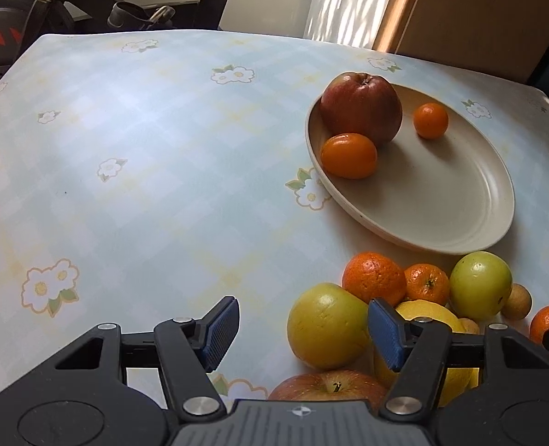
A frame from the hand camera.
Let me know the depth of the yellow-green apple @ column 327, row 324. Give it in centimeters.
About 15.8 cm.

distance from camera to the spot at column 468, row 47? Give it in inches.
Roughly 17.7 in from the viewpoint.

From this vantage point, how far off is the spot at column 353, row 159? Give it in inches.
Roughly 9.6 in.

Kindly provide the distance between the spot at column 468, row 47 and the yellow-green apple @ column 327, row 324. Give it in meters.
Close to 0.532 m.

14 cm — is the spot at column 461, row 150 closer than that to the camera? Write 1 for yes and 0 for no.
0

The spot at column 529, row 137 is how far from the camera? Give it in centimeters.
Roughly 36.4 cm from the viewpoint.

